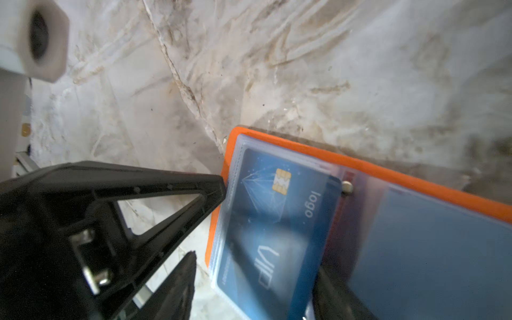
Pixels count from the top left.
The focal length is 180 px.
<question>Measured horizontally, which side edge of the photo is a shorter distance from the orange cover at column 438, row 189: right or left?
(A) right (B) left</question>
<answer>(A) right</answer>
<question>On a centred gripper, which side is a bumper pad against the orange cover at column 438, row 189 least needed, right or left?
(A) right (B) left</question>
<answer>(B) left</answer>
